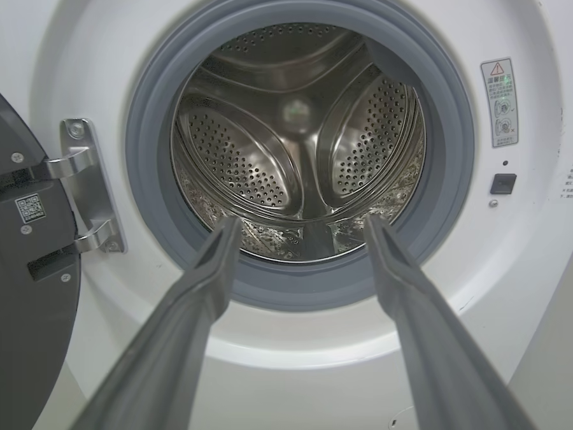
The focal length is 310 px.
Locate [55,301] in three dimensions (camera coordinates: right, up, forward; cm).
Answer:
(-20.8, -7.8, 29.5)

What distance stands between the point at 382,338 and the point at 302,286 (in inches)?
5.02

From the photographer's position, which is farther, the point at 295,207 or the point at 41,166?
the point at 295,207

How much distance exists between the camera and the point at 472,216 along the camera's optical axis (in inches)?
12.84

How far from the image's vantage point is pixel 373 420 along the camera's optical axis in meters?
0.48

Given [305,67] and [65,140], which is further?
[305,67]

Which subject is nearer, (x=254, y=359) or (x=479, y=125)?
(x=479, y=125)

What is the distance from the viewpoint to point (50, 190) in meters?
0.27

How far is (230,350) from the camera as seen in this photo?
0.41 meters

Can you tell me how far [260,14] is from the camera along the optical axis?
245mm

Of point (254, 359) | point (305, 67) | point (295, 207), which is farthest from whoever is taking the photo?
point (295, 207)

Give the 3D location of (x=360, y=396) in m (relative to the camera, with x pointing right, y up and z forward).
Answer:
(0.106, -0.259, 0.445)

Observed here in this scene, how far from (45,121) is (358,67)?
0.53m

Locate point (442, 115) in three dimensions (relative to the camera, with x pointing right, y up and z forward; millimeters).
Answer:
(143, 92, 276)

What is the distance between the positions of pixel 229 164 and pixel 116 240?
40.1cm

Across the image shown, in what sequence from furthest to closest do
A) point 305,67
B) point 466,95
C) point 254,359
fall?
point 305,67, point 254,359, point 466,95

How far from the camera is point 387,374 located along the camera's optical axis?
0.42 m

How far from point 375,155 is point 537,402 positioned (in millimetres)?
584

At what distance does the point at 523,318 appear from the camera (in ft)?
1.21

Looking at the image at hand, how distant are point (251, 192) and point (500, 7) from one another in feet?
1.92

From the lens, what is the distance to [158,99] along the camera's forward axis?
28.0 cm

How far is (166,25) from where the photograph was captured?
25.4 cm

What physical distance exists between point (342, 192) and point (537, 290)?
1.471 ft
